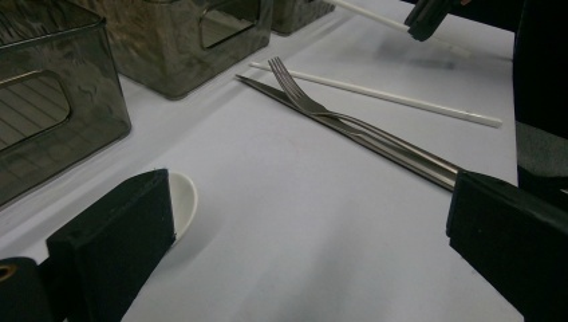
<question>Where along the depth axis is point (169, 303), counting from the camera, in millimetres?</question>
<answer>About 136 mm from the camera.</answer>
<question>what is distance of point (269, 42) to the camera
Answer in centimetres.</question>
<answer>Close to 32.7 cm.</answer>
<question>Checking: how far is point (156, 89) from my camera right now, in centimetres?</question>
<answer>23.9 cm.</answer>
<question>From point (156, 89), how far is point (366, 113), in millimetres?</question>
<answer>Just about 182 mm.</answer>
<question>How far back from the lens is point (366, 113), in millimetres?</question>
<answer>Roughly 263 mm from the viewpoint.</answer>
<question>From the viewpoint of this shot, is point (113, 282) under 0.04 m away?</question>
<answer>no</answer>
